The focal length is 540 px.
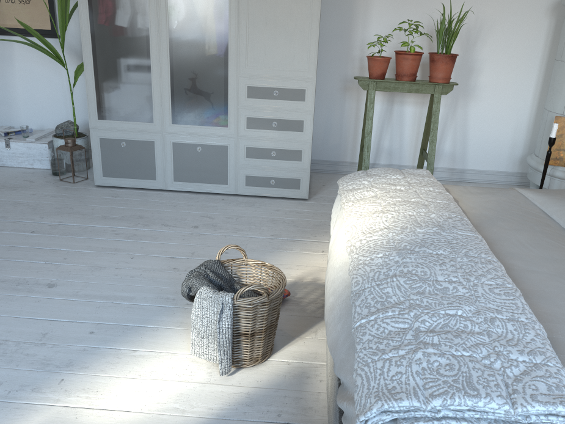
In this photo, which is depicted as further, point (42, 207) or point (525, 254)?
point (42, 207)

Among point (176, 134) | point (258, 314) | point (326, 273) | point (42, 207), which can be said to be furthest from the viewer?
point (176, 134)

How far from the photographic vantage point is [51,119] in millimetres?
4290

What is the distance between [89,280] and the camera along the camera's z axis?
8.00ft

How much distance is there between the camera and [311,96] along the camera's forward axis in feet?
11.0

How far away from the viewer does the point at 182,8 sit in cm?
552

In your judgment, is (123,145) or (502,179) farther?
(502,179)

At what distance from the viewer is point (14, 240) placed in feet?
9.20

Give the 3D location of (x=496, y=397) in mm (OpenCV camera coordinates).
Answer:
(352, 304, 875)

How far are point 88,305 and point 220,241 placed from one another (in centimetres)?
85

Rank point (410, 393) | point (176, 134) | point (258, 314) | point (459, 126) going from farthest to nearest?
point (459, 126) > point (176, 134) > point (258, 314) > point (410, 393)

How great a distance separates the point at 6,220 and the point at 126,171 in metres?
0.82

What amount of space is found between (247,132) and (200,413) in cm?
212

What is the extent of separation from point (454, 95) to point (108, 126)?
2.45 metres

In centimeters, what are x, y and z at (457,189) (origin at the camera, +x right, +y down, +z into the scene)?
(70, -9, 215)

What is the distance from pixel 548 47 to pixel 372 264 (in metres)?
3.25

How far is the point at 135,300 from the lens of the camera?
2.28 m

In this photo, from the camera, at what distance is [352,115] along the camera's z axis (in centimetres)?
411

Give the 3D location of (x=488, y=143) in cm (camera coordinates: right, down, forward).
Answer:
(157, -52, 411)

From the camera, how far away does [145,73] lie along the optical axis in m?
5.84

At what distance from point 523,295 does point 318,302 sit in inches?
44.9

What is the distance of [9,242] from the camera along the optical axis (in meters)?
2.77
